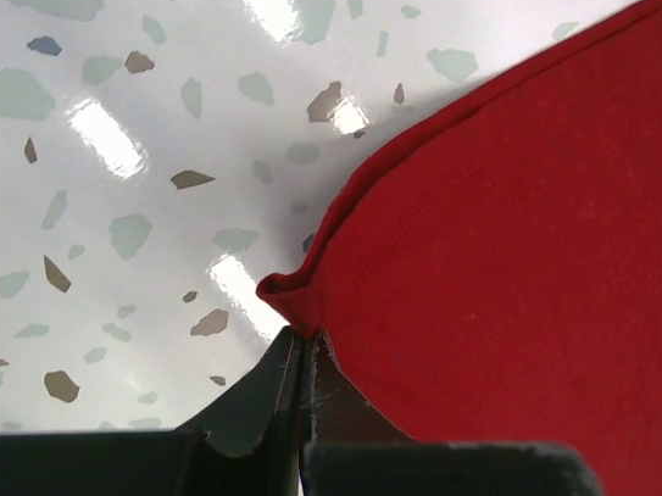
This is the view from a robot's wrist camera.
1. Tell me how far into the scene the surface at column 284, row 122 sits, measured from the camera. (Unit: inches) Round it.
~8 in
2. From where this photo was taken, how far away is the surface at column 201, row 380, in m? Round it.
~0.25 m
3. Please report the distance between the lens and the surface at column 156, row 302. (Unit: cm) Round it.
~23 cm
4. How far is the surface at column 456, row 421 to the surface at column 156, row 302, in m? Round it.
~0.17 m
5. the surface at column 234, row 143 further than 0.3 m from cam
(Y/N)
N
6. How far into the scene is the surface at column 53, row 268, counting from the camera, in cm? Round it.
~21 cm
